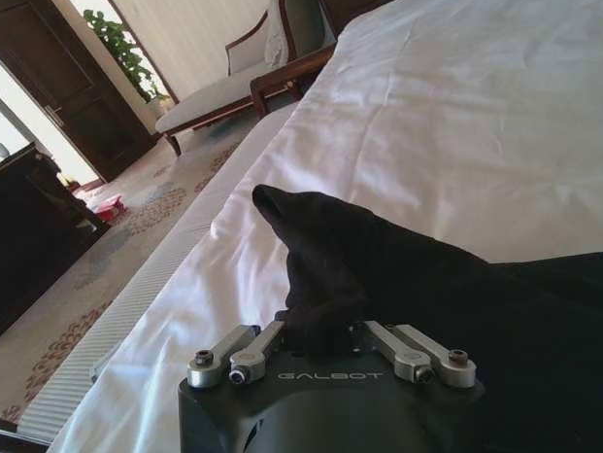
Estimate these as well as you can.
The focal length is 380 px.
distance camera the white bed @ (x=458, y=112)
20.5 in or so.

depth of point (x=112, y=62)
Roughly 185.1 in from the viewpoint.

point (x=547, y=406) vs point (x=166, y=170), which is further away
Looks like point (x=166, y=170).

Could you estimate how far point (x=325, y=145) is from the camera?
The depth is 25.6 in.

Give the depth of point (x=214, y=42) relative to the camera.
149.8 in from the camera.

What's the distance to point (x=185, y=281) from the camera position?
Approximately 20.1 in.

